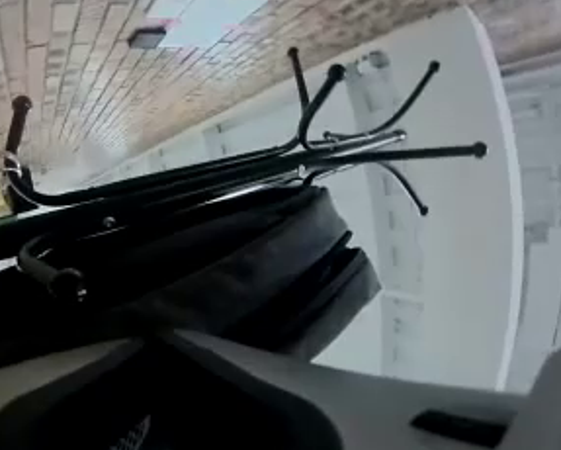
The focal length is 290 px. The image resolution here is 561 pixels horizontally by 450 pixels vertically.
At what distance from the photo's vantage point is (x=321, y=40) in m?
1.11

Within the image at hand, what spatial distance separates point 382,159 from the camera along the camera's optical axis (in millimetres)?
418

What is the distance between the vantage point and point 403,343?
2087mm

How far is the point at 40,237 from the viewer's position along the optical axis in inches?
5.49

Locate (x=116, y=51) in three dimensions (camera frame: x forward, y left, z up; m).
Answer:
(0.649, 0.420, 0.494)

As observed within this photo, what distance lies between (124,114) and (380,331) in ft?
7.17

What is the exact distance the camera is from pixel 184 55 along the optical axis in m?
0.86

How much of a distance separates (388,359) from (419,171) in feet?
4.25

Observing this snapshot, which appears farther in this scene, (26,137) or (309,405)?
(26,137)

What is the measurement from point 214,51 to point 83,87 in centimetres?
48.4

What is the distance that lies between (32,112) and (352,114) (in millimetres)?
1684

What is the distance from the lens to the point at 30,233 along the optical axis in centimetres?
16.5

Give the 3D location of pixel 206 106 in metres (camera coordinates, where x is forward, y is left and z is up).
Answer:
(1.694, 0.414, 0.725)

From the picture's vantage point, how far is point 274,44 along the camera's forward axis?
1.01 meters

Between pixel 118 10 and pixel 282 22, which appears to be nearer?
pixel 118 10

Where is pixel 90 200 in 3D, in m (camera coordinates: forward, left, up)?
(0.210, 0.155, 0.019)

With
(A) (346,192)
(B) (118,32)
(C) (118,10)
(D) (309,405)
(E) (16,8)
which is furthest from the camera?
(A) (346,192)

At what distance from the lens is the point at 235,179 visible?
0.31 meters

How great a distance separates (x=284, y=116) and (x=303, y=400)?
2.37 meters

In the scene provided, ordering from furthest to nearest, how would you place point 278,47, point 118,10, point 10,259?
point 278,47 → point 118,10 → point 10,259

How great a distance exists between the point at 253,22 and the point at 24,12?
0.64m

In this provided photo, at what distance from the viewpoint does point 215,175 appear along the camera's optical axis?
29.8cm

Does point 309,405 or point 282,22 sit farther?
point 282,22
